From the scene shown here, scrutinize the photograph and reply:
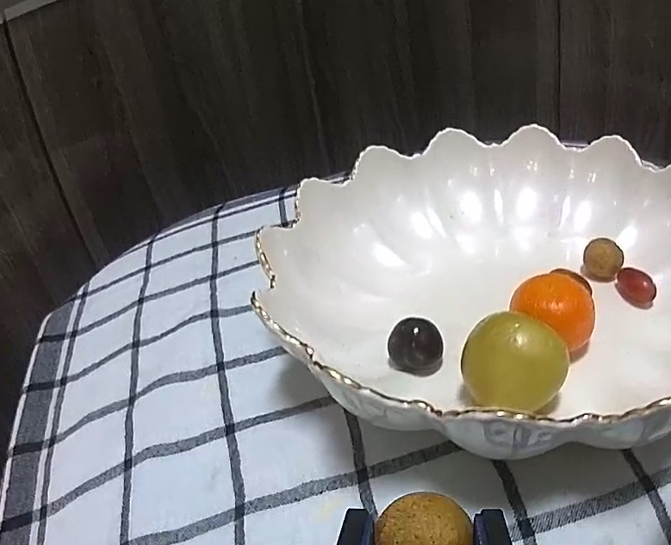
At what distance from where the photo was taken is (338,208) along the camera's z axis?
0.34 meters

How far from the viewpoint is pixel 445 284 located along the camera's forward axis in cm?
33.2

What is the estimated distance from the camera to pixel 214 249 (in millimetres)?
436

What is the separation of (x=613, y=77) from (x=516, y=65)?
12.4 centimetres

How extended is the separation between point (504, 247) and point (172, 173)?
0.45 m

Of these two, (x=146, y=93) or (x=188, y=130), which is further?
(x=188, y=130)

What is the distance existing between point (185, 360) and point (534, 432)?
22.6 cm

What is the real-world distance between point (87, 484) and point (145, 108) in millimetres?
466

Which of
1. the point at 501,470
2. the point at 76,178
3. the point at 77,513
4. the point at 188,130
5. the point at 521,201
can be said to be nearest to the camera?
the point at 501,470

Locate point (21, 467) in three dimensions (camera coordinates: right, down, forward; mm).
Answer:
(-196, 103, 265)

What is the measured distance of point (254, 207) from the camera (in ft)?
1.60

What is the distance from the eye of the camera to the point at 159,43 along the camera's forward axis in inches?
22.81

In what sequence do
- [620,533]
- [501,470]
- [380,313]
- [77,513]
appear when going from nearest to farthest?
[620,533], [501,470], [77,513], [380,313]

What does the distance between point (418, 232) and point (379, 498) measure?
198mm

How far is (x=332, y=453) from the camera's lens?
9.48 inches

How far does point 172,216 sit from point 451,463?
531 mm

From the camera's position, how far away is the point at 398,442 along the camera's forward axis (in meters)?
0.24

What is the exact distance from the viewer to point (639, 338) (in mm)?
253

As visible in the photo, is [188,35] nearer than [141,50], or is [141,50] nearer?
[141,50]

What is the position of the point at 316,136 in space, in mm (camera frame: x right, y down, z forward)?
(-36, -226, 858)

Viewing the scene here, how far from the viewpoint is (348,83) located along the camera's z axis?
2.570ft

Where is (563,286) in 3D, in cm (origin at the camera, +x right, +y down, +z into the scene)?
(11.3, 0.4, 24.8)

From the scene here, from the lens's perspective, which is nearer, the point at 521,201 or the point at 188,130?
the point at 521,201
